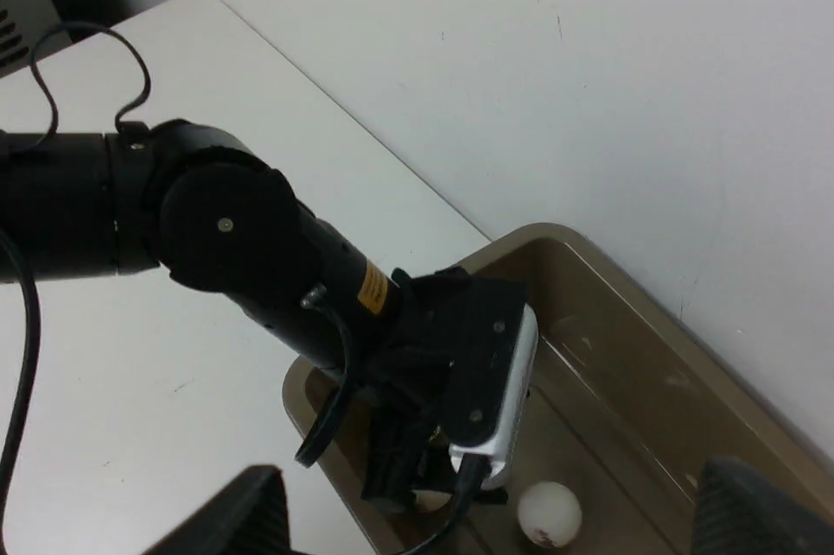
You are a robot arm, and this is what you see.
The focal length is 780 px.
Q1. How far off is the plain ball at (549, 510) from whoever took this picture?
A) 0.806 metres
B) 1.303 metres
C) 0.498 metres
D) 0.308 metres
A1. C

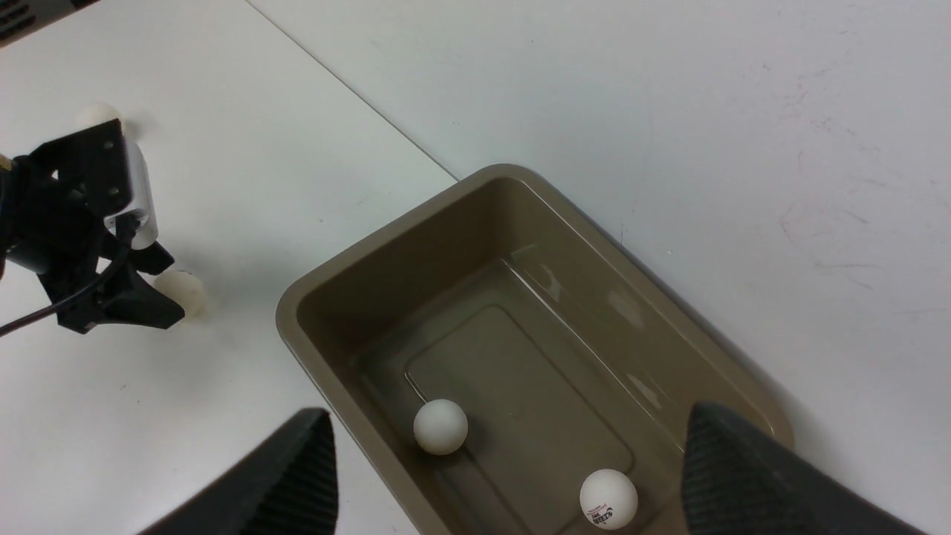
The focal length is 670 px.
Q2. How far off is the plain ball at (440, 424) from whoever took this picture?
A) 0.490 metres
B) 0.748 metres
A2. A

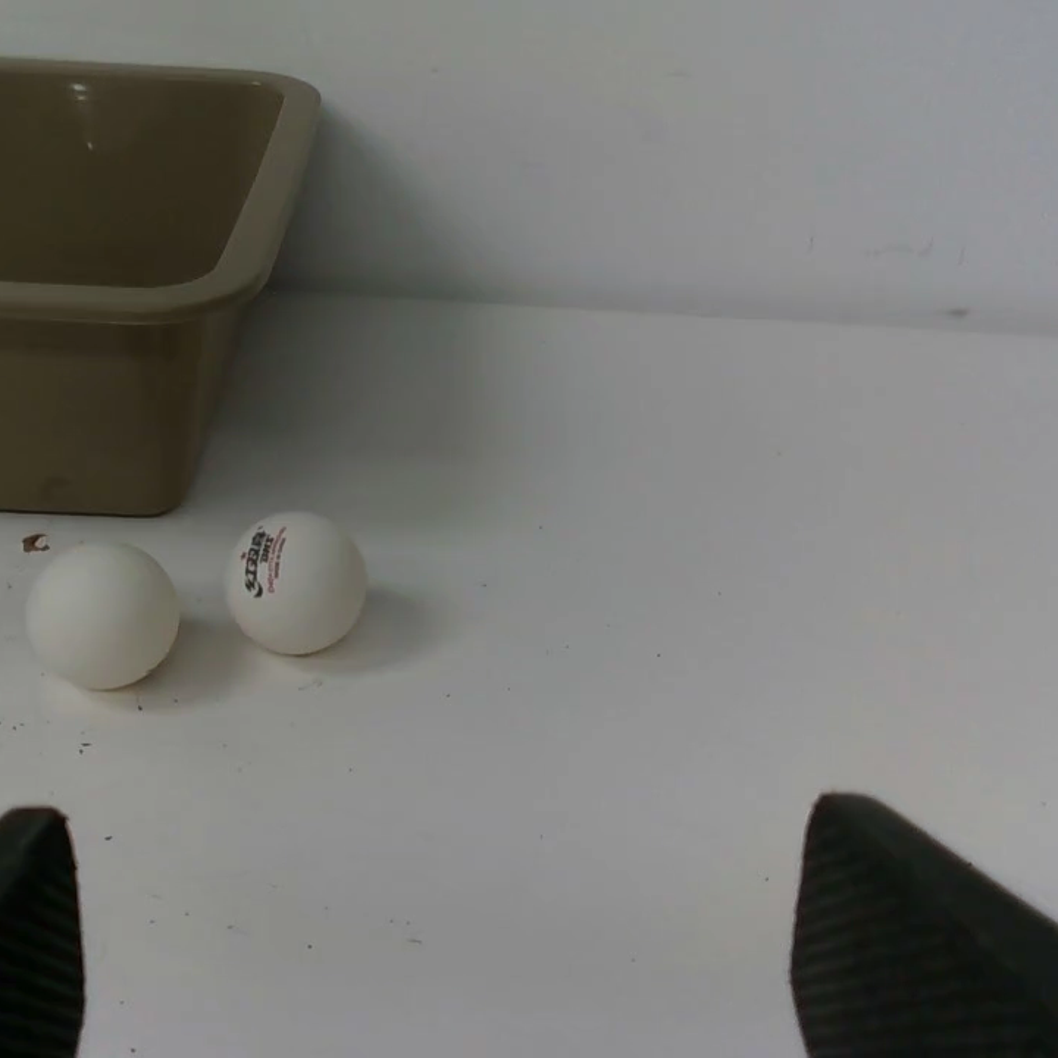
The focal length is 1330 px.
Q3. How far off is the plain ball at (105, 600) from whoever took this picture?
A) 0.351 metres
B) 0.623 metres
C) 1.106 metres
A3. A

